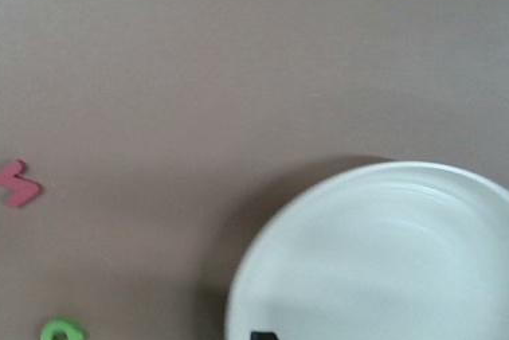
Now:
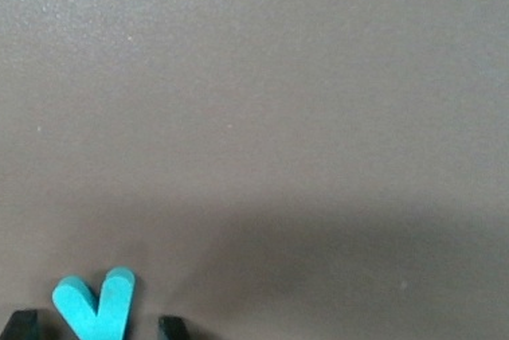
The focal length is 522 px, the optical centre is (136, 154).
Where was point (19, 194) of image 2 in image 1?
out of view
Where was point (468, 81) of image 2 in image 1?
[77, 281]
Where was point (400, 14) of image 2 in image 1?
[50, 253]
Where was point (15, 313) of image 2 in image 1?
out of view
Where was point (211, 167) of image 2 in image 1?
out of view
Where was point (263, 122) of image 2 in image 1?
out of view
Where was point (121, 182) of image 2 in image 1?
out of view
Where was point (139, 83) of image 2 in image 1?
out of view
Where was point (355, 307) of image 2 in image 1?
out of view
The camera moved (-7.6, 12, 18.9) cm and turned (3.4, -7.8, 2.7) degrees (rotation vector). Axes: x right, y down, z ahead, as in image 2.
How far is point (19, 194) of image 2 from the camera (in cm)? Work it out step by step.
Same point in image 1: out of view, so can't triangulate
Estimated depth ≈ 15.7 cm
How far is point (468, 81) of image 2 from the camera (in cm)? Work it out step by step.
Same point in image 1: (77, 281)
Lens distortion: small
Corrected for the turn = (77, 281) rotated by (-3.4, 7.8, -2.7) degrees = (155, 315)
Shift in x = 155 - 468 = -313 px
Pixels from centre = 155 - 136 = 19 px
Depth = (focal length × move right - pixels from centre × move ahead) / shift = (522 × (-7.6) - 19 × 18.9) / (-313) = (-3967.2 - 359.1) / (-313) = -4326.3 / (-313) = 13.8 cm
